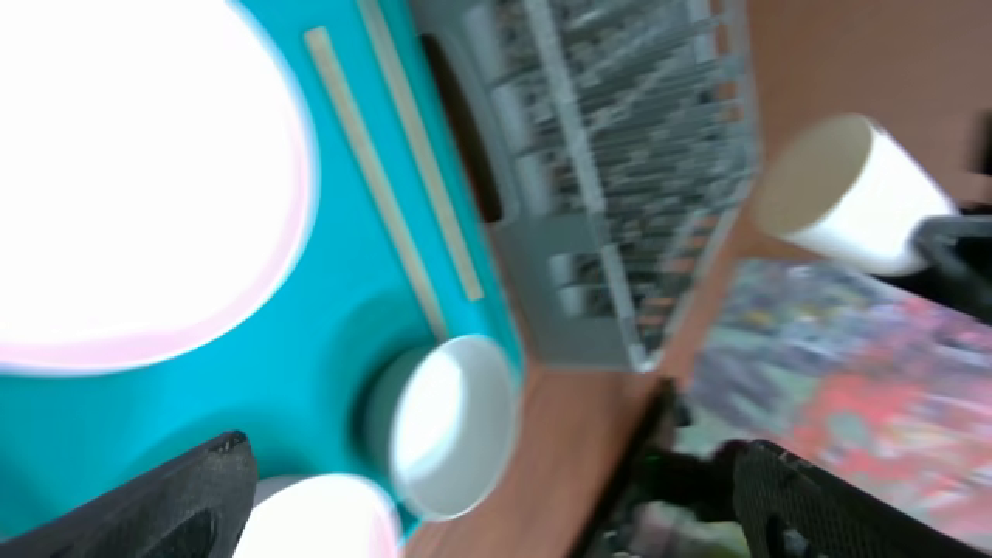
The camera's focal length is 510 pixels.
The gripper's remaining advance to be level with the small white bowl @ column 442, row 400 is 233 mm.
The along-axis distance from the fingertips to the white cup @ column 848, row 194 works out to 190 mm.
Measured sideways from the fingers, the position of the small white bowl @ column 442, row 400 is 42 mm to the left.
